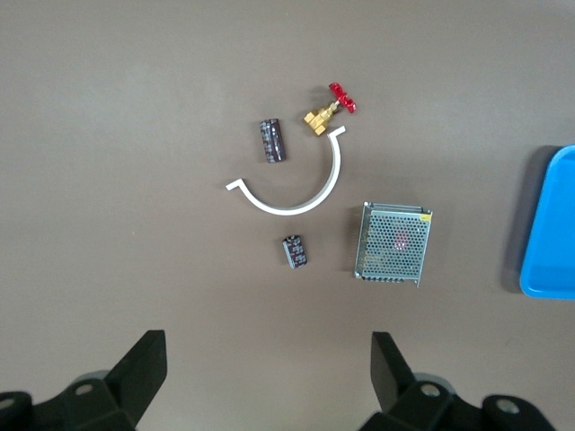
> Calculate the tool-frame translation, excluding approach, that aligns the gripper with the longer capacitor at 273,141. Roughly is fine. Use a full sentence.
The in-plane displacement from the gripper axis to the longer capacitor at 273,141 amounts to 1 centimetre left and 15 centimetres up.
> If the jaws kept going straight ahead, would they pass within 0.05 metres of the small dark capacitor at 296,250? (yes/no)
Yes.
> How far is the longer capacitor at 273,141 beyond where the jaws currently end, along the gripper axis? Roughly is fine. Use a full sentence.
Projected onto the approach axis, the distance from the fingertips to the longer capacitor at 273,141 comes to 36 centimetres.
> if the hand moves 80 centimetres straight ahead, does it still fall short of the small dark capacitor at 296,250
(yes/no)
No.
